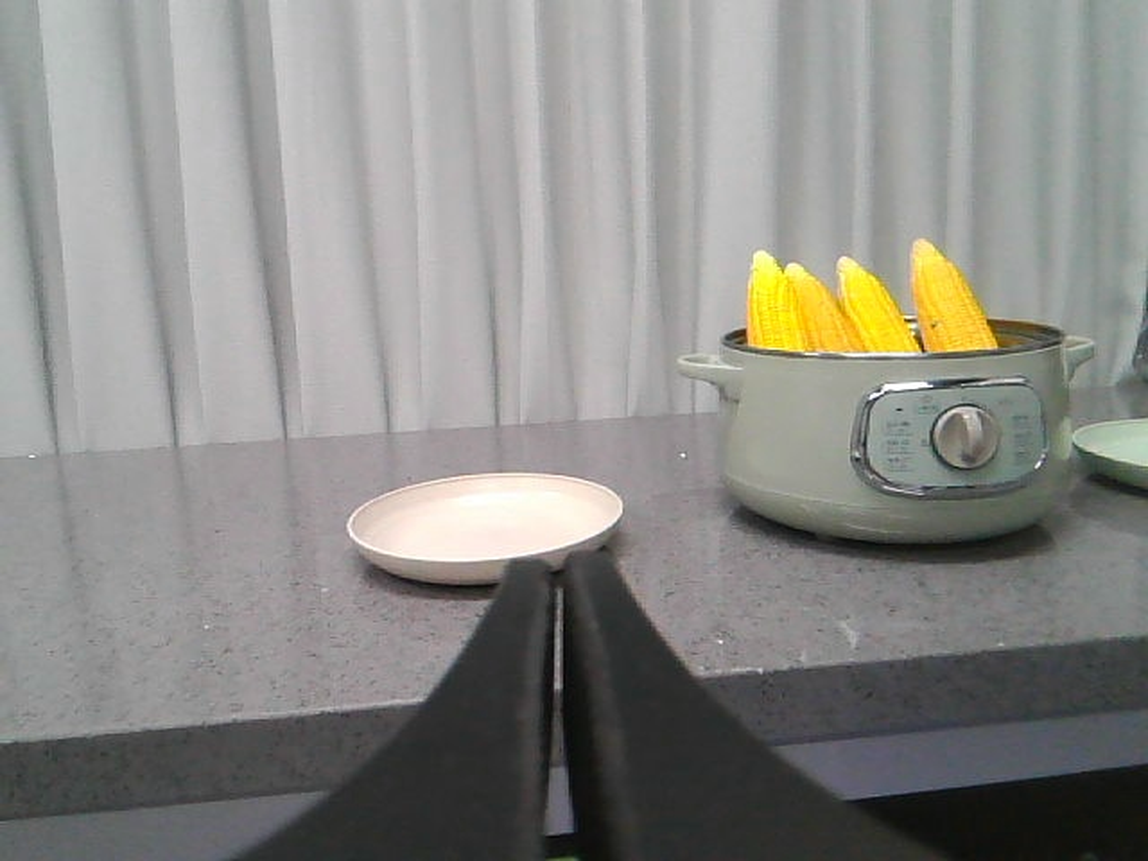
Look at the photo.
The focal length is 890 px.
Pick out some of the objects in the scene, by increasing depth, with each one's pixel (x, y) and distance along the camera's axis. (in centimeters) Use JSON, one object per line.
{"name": "white shallow bowl", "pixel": [463, 530], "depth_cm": 66.3}
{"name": "yellow corn cob", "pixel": [949, 316], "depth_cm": 69.1}
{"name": "yellow corn cob", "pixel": [774, 323], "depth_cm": 69.9}
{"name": "yellow corn cob", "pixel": [826, 327], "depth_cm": 71.2}
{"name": "yellow corn cob", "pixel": [865, 300], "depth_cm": 73.9}
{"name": "white curtain", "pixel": [253, 219], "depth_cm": 101.2}

